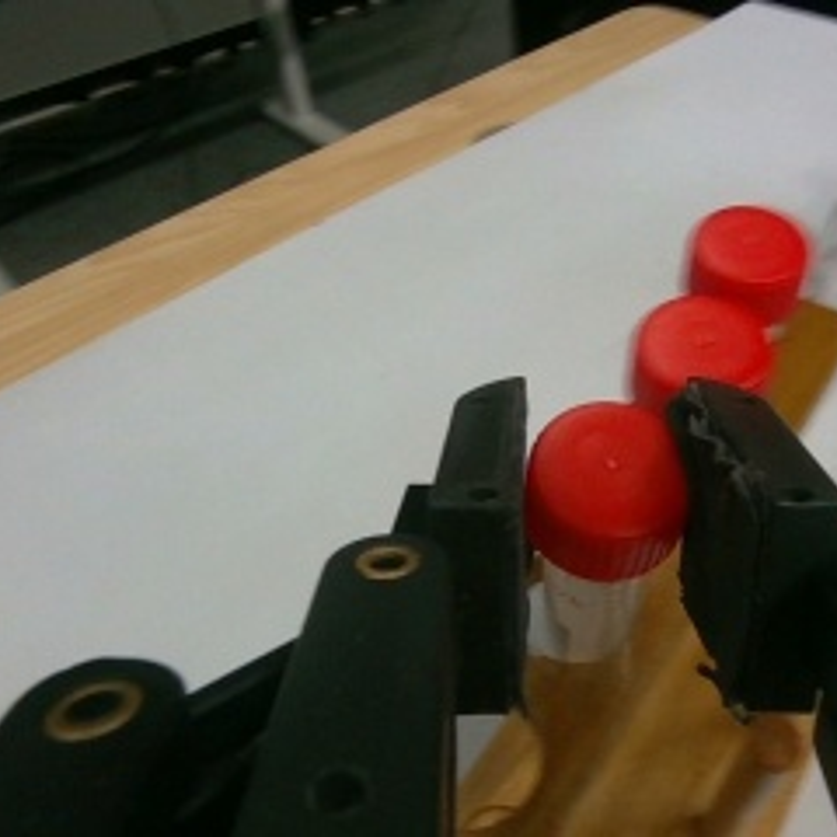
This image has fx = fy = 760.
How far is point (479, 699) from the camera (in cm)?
7.8
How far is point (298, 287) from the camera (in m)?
0.34
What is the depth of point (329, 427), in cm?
28.0
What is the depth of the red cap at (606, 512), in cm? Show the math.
Real span ≈ 2.1 cm
Opposite edges: (606, 402), (606, 580)
Span in pixels = 580 - 402 = 178 px
Depth = focal length × real span / span in pixels = 760 × 2.1 / 178 = 9.0 cm
